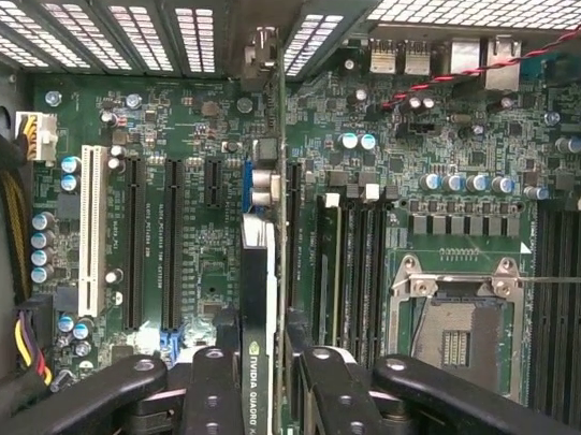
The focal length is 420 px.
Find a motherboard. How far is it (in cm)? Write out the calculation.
Pixel: (412, 203)
Opposite edges: (32, 225), (543, 232)
Apparent size = √((543 − 32)² + (232 − 225)²) = 511 px
True size ≈ 27.3 cm
Distance = focal length × true size ÷ apparent size = 420 × 27.3 ÷ 511 = 22.4 cm
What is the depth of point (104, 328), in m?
0.22
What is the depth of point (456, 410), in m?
0.09
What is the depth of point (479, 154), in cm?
23.0
